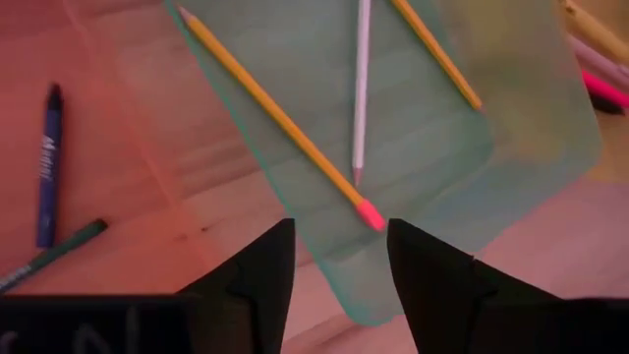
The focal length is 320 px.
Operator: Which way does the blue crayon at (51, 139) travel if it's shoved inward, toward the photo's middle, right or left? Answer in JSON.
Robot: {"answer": "right"}
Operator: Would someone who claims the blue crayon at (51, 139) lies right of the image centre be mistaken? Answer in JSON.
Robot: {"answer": "yes"}
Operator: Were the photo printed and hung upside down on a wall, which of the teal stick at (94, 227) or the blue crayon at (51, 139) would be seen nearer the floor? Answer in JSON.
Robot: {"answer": "the blue crayon"}
